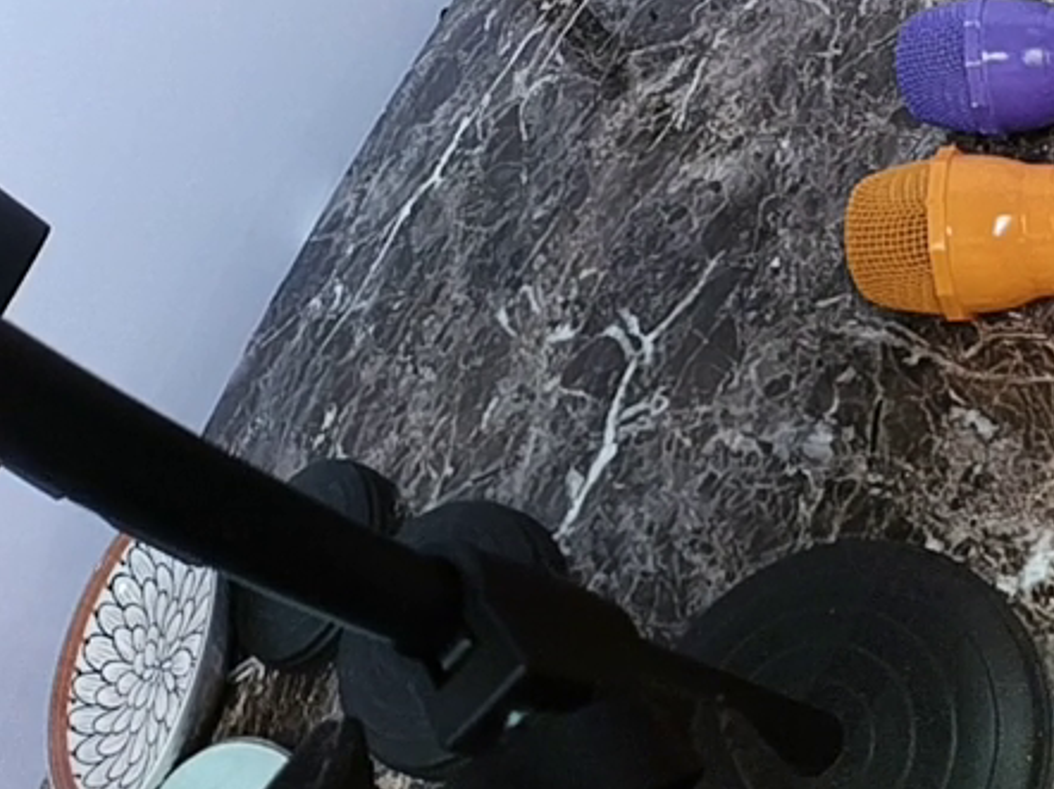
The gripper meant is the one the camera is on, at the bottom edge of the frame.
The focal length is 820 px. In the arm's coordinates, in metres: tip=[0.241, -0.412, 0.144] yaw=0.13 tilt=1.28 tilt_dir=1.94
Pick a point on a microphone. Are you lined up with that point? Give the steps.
Microphone: at (988, 65)
Going straight down, the gripper lands at: (529, 753)
Offset right in the image ≈ 0.115 m
Offset up in the image ≈ 0.177 m
Image right, in the arm's axes = (cos(yaw), sin(yaw)) = (cos(0.13), sin(0.13)) = (0.992, 0.130)
Image up, in the arm's axes = (-sin(yaw), cos(yaw)) = (-0.130, 0.992)
Move = offset right · image right + offset up · image up = 0.115 · (0.992, 0.130) + 0.177 · (-0.130, 0.992) = (0.091, 0.191) m
Target = tip + move = (0.241, -0.412) + (0.091, 0.191) = (0.332, -0.221) m
Distance to move = √(0.091² + 0.191²) = 0.212 m
Lined up (within 0.02 m)? 0.212 ≥ 0.02, so no
